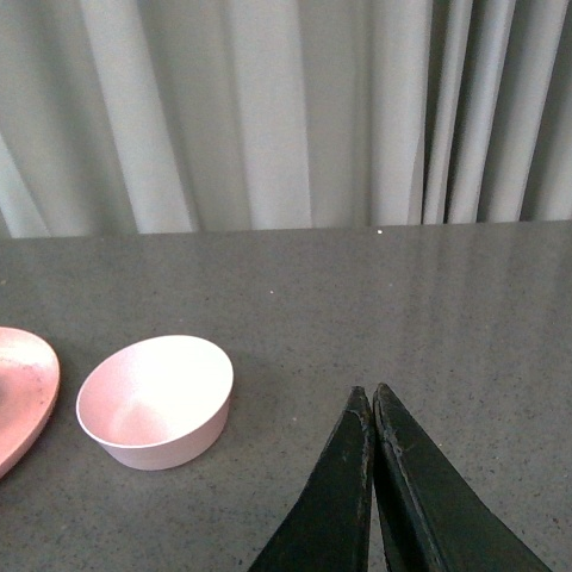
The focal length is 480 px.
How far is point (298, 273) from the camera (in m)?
0.607
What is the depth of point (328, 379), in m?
0.440
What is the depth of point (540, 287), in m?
0.573
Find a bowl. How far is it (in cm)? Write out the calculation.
Location: (154, 404)
Opposite edges: (108, 452), (215, 345)
Size in pixels = √((215 − 108)² + (452 − 345)²) = 151 px
Real size ≈ 11.8 cm
Depth = focal length × real size ÷ size in pixels = 480 × 11.8 ÷ 151 = 37.5 cm
